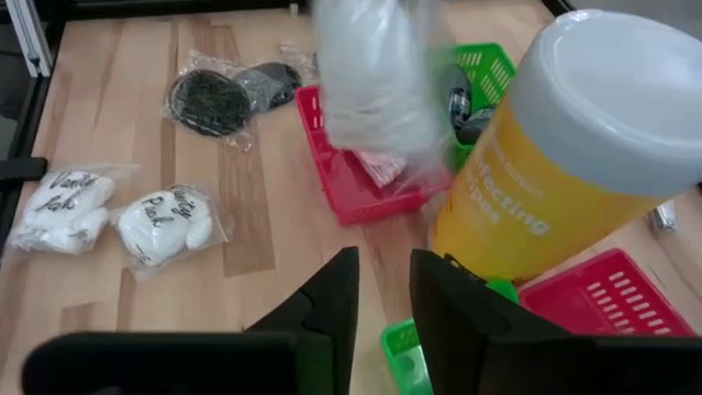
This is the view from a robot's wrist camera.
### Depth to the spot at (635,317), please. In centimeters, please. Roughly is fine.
30 centimeters

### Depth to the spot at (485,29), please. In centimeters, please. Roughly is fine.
54 centimeters

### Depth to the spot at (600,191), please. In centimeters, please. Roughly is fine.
17 centimeters

